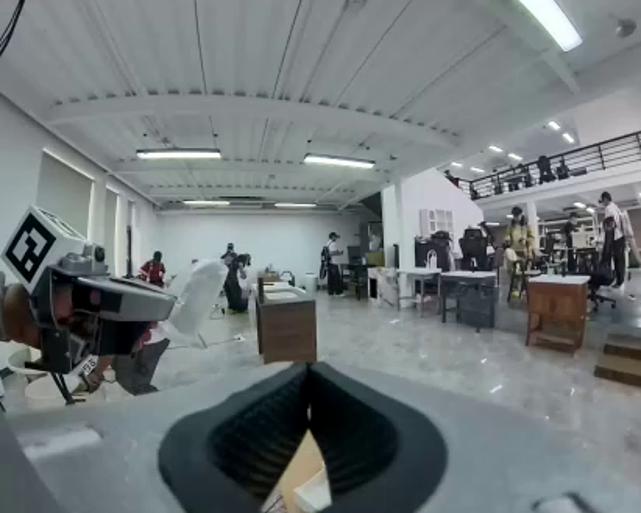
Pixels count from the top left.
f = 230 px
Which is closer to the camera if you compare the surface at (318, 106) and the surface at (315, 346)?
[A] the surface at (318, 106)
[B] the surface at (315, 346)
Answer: B
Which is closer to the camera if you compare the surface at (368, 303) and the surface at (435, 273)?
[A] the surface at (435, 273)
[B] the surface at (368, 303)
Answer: A
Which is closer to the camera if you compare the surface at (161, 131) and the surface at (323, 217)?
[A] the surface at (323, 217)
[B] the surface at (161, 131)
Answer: B
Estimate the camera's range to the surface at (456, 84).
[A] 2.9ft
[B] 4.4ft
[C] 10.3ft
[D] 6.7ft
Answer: D
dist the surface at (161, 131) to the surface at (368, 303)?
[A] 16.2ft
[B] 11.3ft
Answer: A
